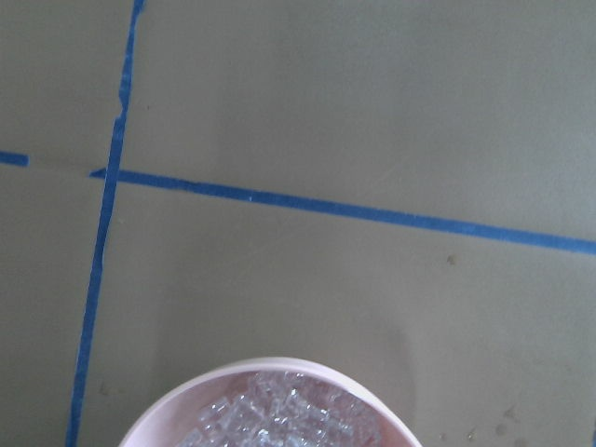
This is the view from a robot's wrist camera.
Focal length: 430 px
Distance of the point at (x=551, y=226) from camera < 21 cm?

nope

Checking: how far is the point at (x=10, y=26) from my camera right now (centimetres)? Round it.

Maybe 35 cm.

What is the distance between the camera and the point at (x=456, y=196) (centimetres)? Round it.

33 cm, roughly.

